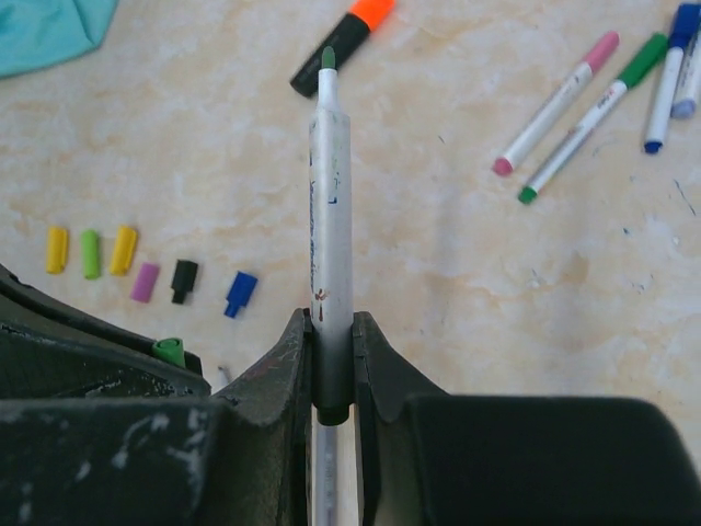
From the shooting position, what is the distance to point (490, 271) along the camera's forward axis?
27.2 cm

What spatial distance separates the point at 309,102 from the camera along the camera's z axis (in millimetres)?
346

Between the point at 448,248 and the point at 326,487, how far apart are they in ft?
0.545

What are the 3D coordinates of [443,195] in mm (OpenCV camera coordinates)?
(64, -48, 294)

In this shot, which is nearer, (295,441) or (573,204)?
(295,441)

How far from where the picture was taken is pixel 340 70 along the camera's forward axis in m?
0.347

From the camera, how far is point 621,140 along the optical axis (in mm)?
272

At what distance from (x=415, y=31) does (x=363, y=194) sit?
0.474ft

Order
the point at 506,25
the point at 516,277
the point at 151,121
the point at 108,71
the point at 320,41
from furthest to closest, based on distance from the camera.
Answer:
1. the point at 108,71
2. the point at 151,121
3. the point at 320,41
4. the point at 506,25
5. the point at 516,277

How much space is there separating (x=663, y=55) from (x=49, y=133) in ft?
1.713

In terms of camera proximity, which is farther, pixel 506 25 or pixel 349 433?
pixel 506 25

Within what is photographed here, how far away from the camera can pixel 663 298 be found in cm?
24.2

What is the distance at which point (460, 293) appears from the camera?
0.894 feet

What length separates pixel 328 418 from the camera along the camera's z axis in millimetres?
123

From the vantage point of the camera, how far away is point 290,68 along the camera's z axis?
362 millimetres

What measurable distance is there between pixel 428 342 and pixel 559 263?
0.306ft

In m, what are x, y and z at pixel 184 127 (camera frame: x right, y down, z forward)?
(-0.145, -0.122, 0.374)
